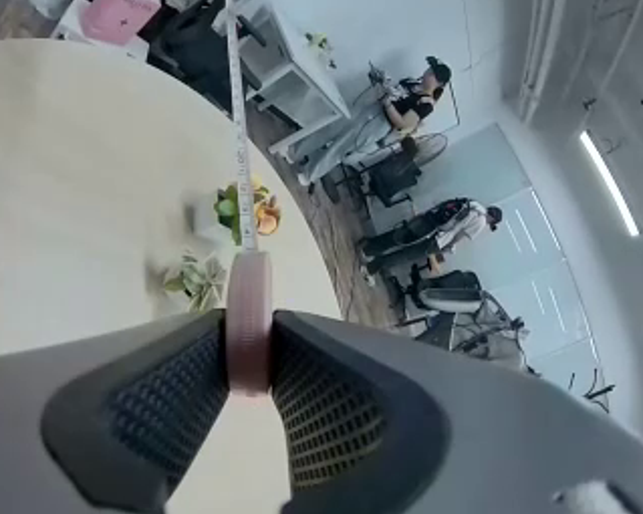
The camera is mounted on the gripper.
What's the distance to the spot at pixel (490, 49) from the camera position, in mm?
The spot at pixel (490, 49) sits about 2800 mm away.
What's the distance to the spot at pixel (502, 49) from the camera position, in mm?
The spot at pixel (502, 49) sits about 2863 mm away.
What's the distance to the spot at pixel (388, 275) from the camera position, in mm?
The spot at pixel (388, 275) sits about 4612 mm away.
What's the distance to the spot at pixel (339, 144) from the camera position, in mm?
The spot at pixel (339, 144) sits about 2565 mm away.
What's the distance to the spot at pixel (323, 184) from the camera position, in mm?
The spot at pixel (323, 184) sits about 3346 mm away.
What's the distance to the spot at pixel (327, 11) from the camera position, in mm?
The spot at pixel (327, 11) sits about 1748 mm away.
